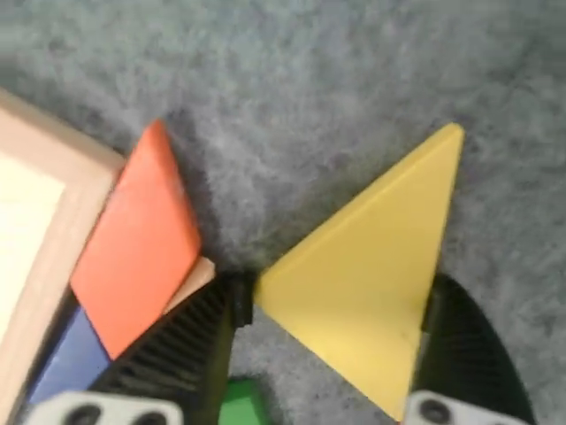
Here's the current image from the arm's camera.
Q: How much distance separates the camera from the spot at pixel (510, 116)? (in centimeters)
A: 9.9 cm
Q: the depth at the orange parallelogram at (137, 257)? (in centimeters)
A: 10.7 cm
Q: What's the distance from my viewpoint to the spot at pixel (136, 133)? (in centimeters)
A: 10.1 cm
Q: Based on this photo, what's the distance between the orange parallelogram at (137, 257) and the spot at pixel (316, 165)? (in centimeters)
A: 5.4 cm
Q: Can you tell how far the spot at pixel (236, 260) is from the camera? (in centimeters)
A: 11.5 cm
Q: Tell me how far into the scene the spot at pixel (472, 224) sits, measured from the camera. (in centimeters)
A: 11.0 cm
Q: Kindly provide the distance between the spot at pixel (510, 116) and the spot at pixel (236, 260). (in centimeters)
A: 8.1 cm
